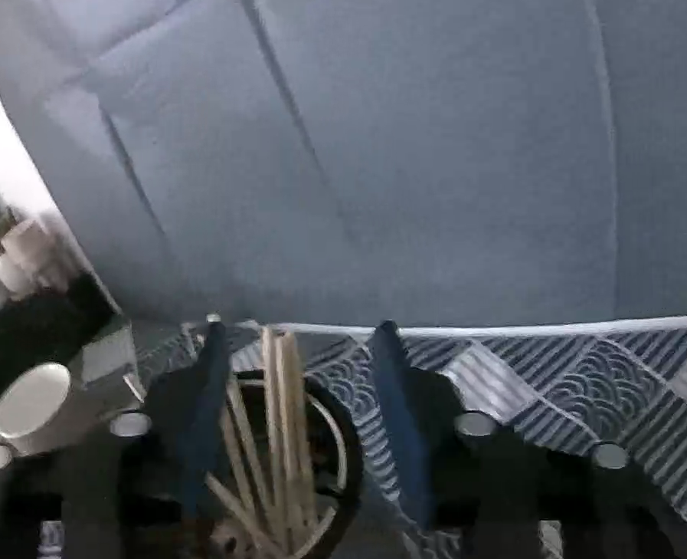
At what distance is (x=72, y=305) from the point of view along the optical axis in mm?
544

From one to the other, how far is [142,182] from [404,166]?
257mm

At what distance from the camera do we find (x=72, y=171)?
0.447 metres

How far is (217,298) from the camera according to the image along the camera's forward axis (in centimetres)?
48.8

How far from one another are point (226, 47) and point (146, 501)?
0.301m

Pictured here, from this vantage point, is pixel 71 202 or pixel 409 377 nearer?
pixel 409 377

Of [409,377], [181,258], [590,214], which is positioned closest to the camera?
[409,377]

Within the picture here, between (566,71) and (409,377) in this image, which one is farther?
(566,71)

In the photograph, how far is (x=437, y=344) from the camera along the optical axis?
1.306 ft

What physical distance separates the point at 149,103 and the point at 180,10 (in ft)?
0.304

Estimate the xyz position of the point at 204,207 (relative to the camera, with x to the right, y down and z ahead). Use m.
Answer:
(-0.123, -0.063, 0.403)

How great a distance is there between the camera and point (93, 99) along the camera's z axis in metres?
0.368

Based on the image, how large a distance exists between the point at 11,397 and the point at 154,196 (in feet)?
0.867

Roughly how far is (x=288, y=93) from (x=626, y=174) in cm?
23.2

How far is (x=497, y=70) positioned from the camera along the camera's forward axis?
9.60 inches

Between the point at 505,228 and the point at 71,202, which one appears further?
the point at 71,202

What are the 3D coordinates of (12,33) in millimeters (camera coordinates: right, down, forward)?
(-338, -245, 346)

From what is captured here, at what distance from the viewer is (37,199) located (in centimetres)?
51.6

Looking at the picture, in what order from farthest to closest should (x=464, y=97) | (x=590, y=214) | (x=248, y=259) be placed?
1. (x=248, y=259)
2. (x=590, y=214)
3. (x=464, y=97)

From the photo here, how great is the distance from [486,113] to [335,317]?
0.239 metres

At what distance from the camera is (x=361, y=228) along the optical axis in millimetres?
359

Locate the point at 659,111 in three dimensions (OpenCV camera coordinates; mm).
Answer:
(192, -90, 222)

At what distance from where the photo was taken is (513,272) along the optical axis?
13.30 inches
